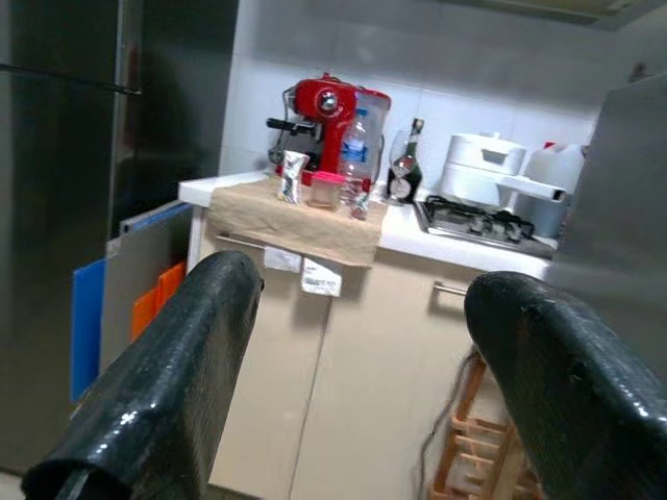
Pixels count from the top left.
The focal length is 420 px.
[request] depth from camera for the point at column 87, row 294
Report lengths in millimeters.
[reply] About 744 mm from the camera.
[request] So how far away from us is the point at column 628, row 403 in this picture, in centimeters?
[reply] 5.7 cm.
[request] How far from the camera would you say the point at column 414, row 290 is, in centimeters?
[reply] I'd say 82.6 cm.
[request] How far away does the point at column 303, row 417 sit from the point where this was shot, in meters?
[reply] Around 0.921 m.
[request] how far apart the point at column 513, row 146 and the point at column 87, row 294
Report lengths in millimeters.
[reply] Somewhere around 962 mm.
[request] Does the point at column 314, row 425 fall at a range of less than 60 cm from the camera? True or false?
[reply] False
